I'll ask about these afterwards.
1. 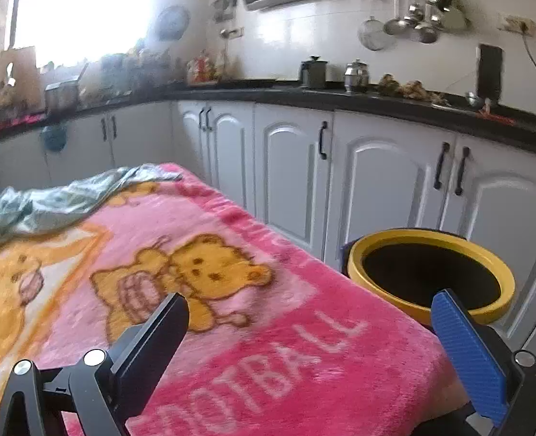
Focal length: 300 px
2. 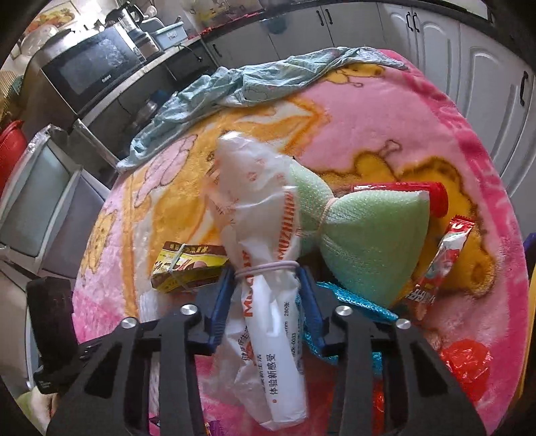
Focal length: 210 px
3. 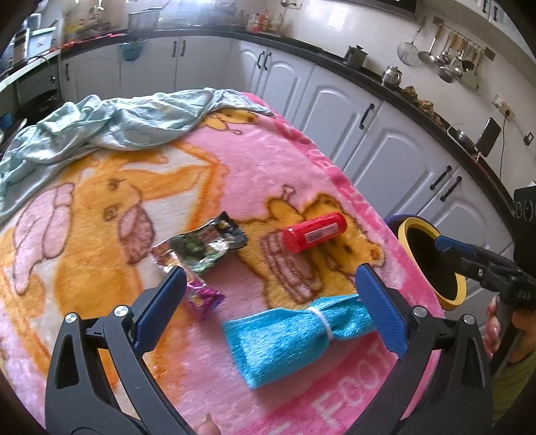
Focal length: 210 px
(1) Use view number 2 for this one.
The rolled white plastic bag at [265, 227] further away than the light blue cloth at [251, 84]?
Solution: No
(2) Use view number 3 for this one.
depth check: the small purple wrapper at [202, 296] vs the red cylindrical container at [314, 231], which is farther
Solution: red cylindrical container
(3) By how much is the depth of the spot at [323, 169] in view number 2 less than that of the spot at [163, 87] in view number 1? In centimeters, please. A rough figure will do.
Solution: 164
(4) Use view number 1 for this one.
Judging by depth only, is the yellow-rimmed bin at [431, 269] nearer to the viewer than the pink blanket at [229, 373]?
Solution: No
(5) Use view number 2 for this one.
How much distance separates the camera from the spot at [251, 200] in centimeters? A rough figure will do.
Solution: 11
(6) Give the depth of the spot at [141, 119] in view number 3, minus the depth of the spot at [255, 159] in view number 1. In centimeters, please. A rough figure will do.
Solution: -94
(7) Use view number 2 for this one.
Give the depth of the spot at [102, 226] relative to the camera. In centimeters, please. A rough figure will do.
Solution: 39
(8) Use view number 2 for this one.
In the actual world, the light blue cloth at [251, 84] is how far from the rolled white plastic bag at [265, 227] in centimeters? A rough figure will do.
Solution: 36
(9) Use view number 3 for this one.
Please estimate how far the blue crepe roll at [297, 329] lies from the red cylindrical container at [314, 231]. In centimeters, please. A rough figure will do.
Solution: 12
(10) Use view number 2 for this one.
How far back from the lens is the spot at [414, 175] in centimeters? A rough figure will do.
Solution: 17
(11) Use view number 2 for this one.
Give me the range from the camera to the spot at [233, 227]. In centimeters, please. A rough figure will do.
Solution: 11
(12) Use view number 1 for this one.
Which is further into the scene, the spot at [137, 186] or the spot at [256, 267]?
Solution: spot at [137, 186]
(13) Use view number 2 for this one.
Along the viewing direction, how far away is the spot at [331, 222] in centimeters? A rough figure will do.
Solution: 14
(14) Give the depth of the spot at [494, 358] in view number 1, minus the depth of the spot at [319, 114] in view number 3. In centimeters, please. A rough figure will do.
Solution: -85
